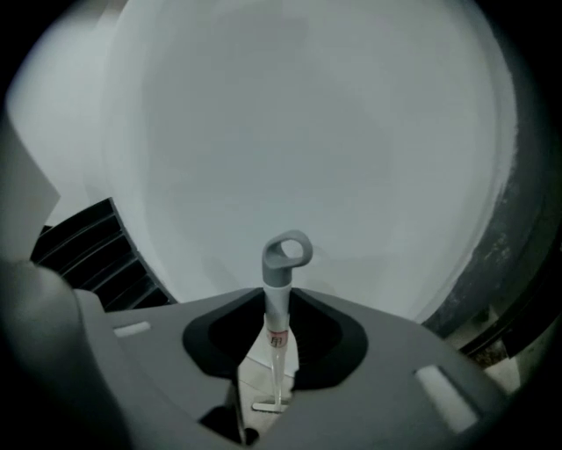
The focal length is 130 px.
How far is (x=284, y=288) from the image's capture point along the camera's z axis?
0.302 feet

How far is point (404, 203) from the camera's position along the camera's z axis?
79mm
